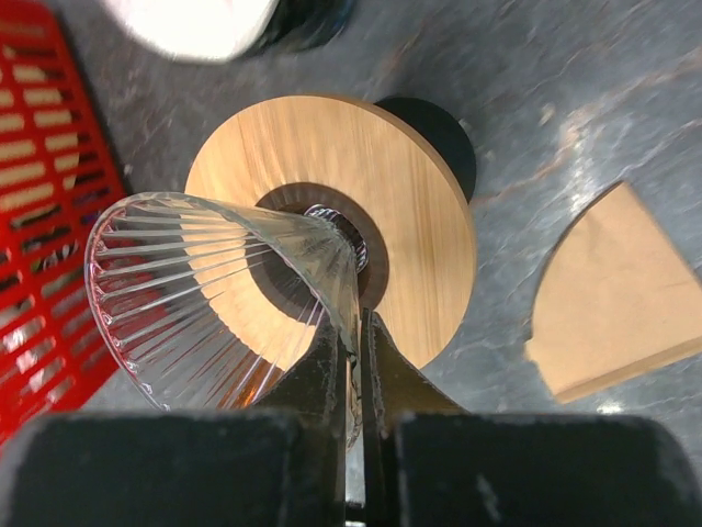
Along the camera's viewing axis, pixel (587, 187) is 27.0 centimetres out.
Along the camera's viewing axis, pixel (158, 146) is 36.3 centimetres out.
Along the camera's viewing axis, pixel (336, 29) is 27.5 centimetres out.
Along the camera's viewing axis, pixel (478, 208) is 29.7 centimetres out.
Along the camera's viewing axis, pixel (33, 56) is 31.8 centimetres out.
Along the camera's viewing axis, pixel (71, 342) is 32.3 centimetres out.
